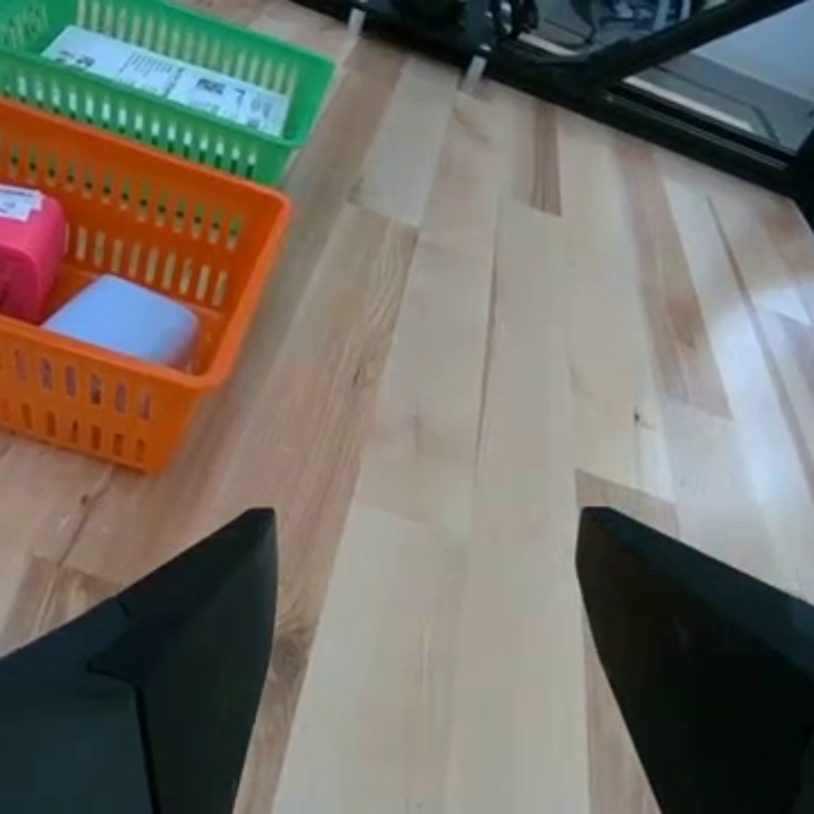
> find the forward offset of the white labelled card at (x=166, y=73) from the fingertips along the gripper's axis
(Unit: centimetres)
29.8 centimetres.
> Gripper-frame vertical error to the white labelled card at (x=166, y=73), in centimetres?
Up by 9.1 centimetres.
> Lateral offset direction of the white labelled card at (x=166, y=73) relative to the TCP: left or right?
Left.
